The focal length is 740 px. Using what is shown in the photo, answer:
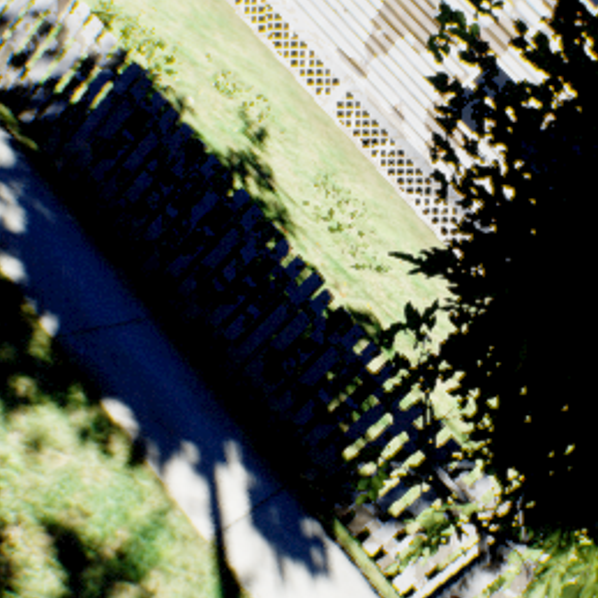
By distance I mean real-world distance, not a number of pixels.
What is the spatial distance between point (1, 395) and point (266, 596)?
210cm

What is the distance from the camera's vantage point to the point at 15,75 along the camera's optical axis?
24.0 ft

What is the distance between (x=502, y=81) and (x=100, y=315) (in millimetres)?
21855

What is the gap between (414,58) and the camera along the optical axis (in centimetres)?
1584

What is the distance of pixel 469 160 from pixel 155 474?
12085mm

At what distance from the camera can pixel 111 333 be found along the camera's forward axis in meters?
5.92

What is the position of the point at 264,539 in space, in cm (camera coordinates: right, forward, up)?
(-21, 541, -170)

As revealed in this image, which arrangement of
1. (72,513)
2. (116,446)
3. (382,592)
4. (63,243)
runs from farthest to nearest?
(63,243)
(382,592)
(116,446)
(72,513)

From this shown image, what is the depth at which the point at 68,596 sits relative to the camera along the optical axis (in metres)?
4.12

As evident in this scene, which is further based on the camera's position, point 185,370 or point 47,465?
point 185,370

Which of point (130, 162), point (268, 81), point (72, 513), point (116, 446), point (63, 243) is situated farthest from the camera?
point (268, 81)

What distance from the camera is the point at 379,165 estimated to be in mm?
16560

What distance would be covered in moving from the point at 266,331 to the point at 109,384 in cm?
142

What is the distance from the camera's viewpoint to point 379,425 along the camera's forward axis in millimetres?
8018

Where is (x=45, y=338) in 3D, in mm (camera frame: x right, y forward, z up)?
(-1688, 5388, -257)

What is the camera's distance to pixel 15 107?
24.2ft

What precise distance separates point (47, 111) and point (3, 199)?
1365 millimetres

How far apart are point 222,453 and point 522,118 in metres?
3.62

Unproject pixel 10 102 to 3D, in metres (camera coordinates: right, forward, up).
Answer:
(-2.64, 7.38, 1.86)

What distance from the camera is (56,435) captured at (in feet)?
15.9

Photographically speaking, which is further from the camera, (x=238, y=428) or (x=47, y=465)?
(x=238, y=428)

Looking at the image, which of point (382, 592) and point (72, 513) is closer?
point (72, 513)

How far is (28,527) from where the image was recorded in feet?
14.0
